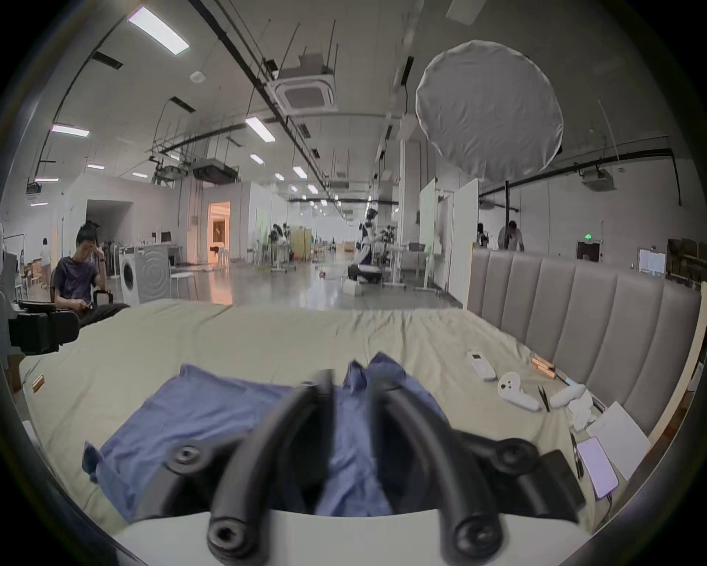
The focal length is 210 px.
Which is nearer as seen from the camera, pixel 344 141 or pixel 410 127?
pixel 410 127

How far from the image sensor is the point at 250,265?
619.9 cm

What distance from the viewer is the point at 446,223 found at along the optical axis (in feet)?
11.541

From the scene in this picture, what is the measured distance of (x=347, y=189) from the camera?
23.718 feet

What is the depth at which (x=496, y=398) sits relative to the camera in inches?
15.26

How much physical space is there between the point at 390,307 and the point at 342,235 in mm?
4910

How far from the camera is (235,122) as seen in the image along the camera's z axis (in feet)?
12.910

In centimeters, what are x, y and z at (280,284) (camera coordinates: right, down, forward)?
(-146.5, 2.1, 398.1)

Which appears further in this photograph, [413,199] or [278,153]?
[278,153]

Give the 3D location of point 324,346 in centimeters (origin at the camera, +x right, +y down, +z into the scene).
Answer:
(-9.6, 20.9, 66.8)

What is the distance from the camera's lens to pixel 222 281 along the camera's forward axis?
406.4 cm

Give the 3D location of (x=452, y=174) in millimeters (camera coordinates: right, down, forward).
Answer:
(3328, -3677, 5967)

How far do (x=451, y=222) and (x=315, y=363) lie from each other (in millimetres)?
3491

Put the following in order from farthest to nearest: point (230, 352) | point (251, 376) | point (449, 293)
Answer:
point (449, 293) > point (230, 352) > point (251, 376)

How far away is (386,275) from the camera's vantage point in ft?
16.221

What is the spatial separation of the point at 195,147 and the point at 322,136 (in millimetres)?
4545

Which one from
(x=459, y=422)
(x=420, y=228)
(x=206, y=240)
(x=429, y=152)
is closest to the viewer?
(x=459, y=422)

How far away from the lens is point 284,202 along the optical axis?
7.071 metres

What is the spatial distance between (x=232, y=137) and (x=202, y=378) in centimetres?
781.2

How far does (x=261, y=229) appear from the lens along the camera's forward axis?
6926 mm

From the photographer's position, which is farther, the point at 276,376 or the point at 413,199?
the point at 413,199

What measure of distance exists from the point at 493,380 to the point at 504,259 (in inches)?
21.53

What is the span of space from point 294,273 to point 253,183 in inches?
155.87
